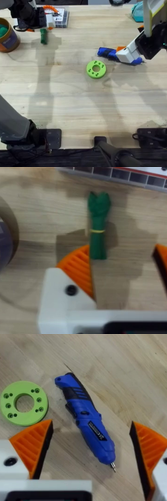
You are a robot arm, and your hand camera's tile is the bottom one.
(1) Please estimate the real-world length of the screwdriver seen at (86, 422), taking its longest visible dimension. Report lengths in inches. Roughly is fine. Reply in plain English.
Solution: 9 inches, roughly.
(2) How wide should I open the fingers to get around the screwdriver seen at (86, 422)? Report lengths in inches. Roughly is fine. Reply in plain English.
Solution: Around 2 inches across.
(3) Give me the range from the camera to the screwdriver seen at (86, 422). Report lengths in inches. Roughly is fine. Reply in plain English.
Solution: 13 inches from the camera.
